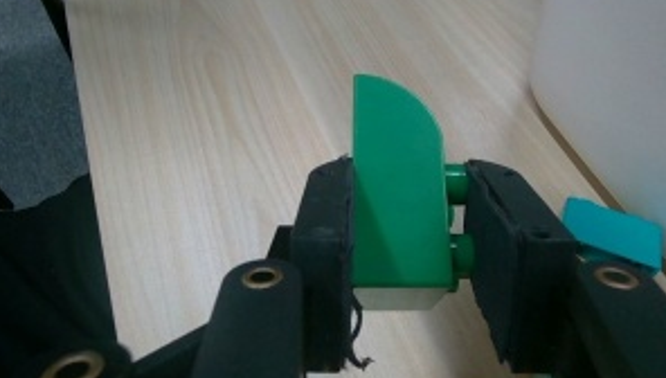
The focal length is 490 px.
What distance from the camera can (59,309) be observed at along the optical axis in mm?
277

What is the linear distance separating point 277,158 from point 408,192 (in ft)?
0.446

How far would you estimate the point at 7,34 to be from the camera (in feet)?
4.092

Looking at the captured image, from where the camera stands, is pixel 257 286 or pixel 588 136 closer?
pixel 257 286

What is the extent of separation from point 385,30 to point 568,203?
0.140 metres

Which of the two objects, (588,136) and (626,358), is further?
(588,136)

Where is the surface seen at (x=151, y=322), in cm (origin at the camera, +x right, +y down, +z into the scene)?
(-7.0, 5.2, 19.8)

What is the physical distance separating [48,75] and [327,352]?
1.298 metres

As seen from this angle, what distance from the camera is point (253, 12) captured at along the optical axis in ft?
0.907

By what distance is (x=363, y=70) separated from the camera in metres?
0.245

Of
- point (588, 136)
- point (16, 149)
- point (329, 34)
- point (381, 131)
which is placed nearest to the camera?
point (381, 131)

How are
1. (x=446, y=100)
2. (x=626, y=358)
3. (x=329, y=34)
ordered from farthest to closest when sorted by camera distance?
(x=329, y=34) → (x=446, y=100) → (x=626, y=358)

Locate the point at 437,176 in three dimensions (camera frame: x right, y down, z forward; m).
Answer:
(0.021, -0.003, 0.098)

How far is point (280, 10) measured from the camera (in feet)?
0.902

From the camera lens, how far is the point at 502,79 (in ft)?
0.756

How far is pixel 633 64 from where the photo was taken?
0.464 feet

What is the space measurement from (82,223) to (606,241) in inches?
11.67

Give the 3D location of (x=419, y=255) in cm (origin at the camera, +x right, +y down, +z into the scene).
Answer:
(1.6, 1.2, 9.2)

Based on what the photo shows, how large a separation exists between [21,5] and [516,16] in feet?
4.696

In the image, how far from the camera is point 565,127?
0.639 ft

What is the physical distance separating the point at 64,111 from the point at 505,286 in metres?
1.209

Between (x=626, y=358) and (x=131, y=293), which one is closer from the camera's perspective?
(x=626, y=358)

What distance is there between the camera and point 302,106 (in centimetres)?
23.9
